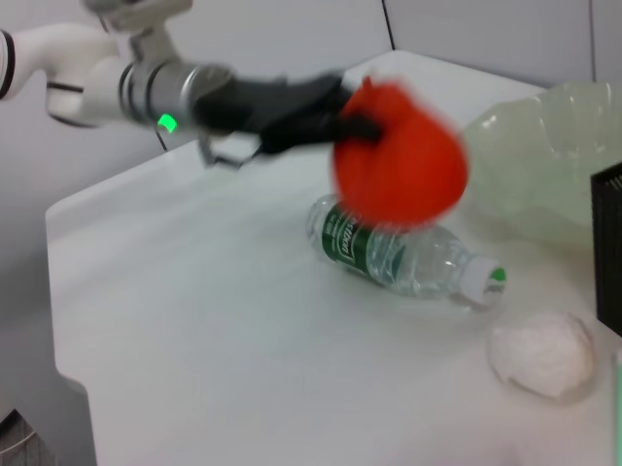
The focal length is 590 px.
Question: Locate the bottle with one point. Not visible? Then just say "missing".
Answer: column 398, row 256

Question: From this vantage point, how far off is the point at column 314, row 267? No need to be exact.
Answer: 21 in

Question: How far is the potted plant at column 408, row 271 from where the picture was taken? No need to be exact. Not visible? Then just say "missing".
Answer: missing

